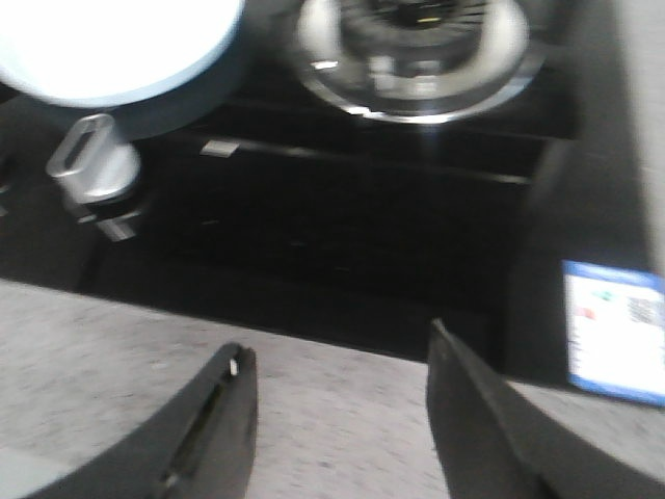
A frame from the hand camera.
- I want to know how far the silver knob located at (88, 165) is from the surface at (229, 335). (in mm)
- 122 millimeters
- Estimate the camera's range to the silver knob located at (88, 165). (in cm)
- 28.6 centimeters
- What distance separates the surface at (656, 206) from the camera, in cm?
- 29.6 centimeters
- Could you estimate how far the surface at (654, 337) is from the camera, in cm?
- 25.3 centimeters
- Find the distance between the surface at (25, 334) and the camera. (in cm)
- 28.2 centimeters
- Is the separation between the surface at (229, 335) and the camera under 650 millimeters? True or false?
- true
